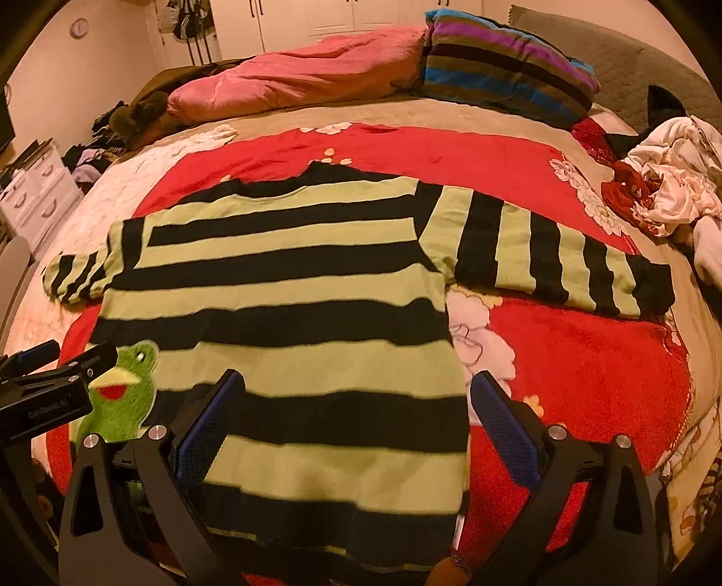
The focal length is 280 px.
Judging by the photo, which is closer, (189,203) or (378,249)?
(378,249)

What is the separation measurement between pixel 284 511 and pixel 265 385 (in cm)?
10.2

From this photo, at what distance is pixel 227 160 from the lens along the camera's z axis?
43.6cm

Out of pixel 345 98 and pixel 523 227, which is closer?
pixel 523 227

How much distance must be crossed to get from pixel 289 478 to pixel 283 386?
0.07 meters

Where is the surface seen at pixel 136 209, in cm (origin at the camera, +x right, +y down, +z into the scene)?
(-46.1, -18.1, 41.1)

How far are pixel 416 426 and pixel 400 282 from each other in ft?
0.43

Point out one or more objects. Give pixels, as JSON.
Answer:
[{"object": "striped cushion", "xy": [505, 72]}]

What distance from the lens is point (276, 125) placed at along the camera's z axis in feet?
1.91

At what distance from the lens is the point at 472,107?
0.64m

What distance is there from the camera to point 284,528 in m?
0.13

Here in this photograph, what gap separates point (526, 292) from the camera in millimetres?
236

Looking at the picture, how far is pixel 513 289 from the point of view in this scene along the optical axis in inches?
9.38

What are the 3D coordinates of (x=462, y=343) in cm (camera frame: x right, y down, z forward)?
(8.6, 3.9, 21.9)

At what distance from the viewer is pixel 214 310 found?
0.815ft

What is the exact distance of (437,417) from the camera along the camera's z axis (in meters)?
0.17

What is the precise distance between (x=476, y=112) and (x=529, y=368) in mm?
755

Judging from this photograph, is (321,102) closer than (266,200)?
No
